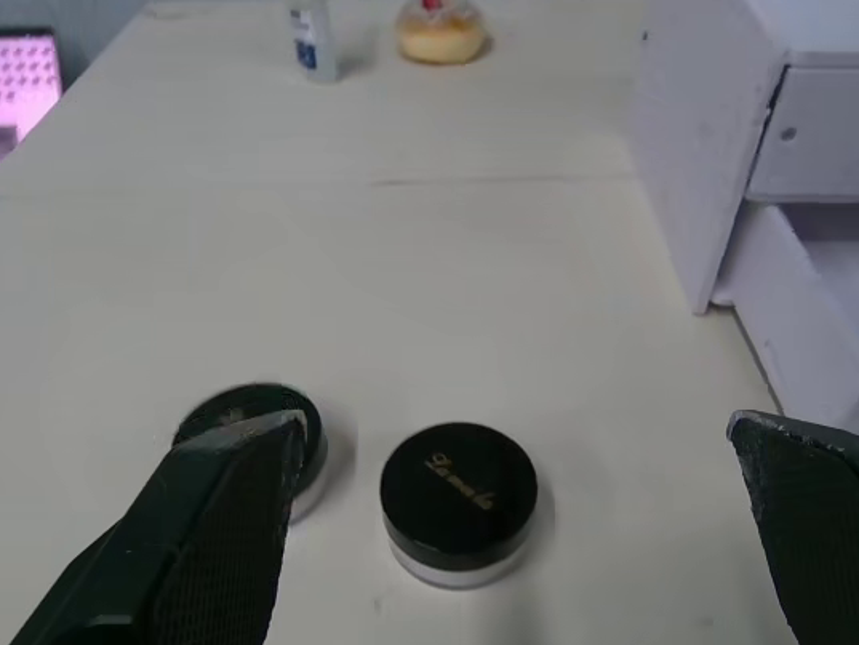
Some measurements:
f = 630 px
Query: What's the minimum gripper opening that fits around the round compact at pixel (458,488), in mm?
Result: Approximately 49 mm.
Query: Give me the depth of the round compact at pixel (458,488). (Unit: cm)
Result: Approximately 21 cm.
